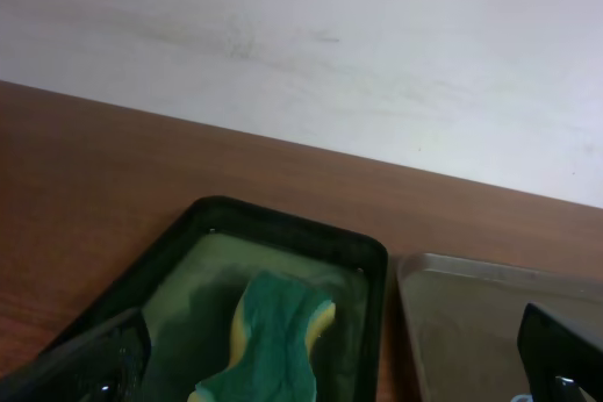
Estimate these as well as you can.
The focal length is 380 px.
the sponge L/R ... Left.
